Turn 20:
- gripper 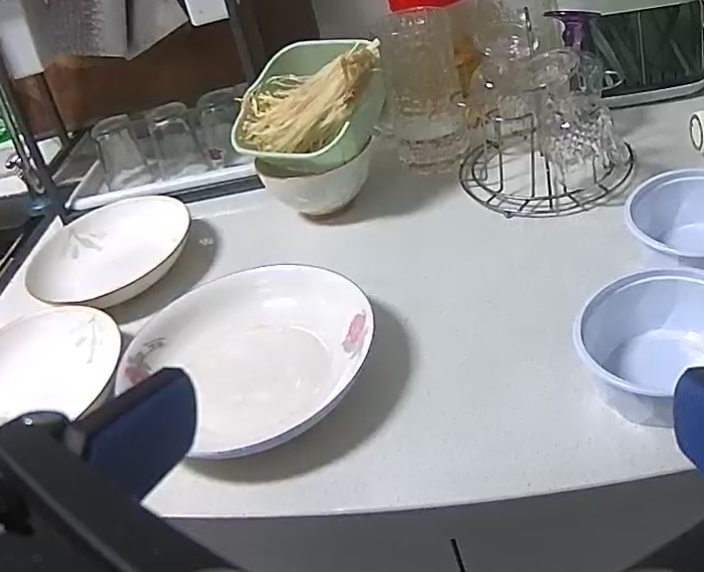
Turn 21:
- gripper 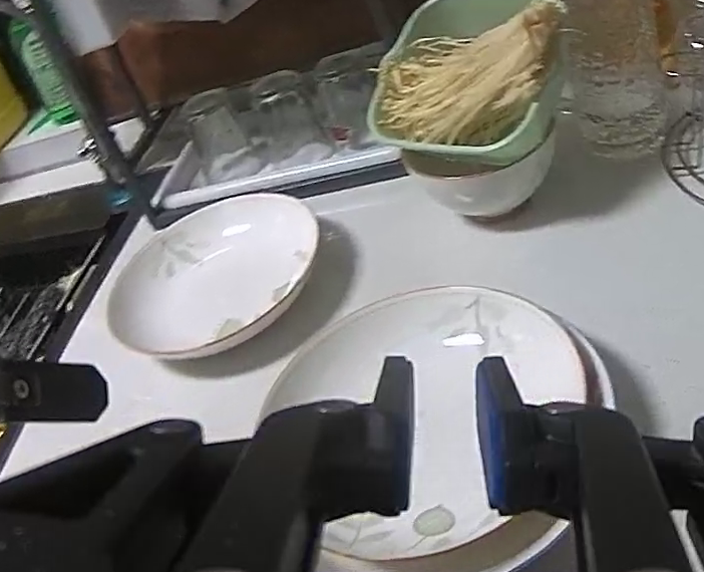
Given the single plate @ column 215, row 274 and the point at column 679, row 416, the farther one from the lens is the single plate @ column 215, row 274.
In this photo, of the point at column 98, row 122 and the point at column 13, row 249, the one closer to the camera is the point at column 98, row 122.
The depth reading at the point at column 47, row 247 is 80.8cm.
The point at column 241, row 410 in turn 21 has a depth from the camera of 48.9cm.
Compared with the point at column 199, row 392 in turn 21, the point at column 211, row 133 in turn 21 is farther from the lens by 18.6cm.
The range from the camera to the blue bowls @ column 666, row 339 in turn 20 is 47.5cm.
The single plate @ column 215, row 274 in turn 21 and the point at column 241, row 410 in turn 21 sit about 16.1cm from each other.
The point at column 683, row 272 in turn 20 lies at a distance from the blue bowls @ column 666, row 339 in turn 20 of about 4.8cm.
